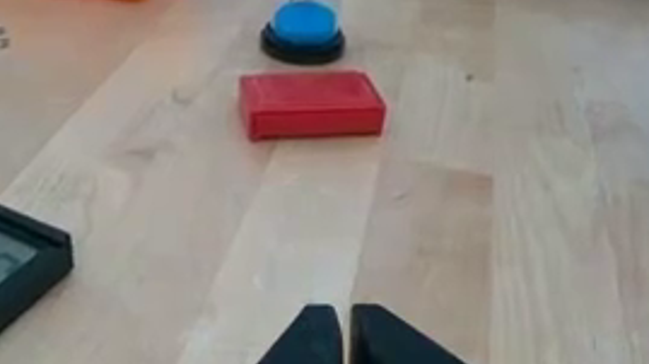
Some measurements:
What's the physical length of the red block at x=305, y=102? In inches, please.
Around 2.5 in, longest side.
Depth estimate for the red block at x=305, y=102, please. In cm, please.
About 34.9 cm.
